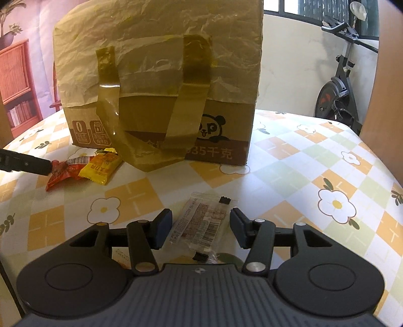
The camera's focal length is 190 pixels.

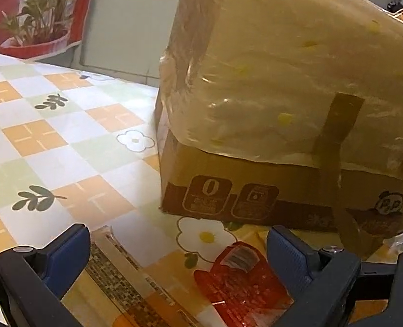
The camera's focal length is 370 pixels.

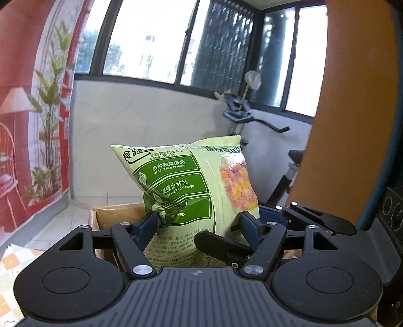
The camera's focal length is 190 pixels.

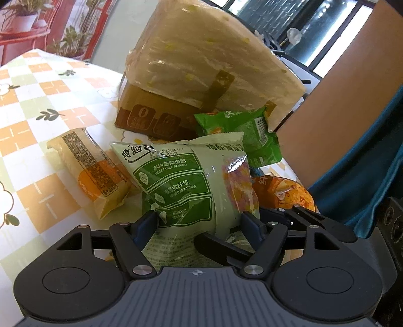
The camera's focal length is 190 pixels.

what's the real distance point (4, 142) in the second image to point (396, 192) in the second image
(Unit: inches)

16 inches

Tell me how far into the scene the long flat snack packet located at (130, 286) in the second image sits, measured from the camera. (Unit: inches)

9 inches

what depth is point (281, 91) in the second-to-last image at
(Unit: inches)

59 inches

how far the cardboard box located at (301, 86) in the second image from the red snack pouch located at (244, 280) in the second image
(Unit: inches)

6 inches

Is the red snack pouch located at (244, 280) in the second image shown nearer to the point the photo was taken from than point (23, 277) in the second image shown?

No

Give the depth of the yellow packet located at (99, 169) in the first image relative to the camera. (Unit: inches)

8 inches

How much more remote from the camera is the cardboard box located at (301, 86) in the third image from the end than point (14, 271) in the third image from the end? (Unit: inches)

7 inches

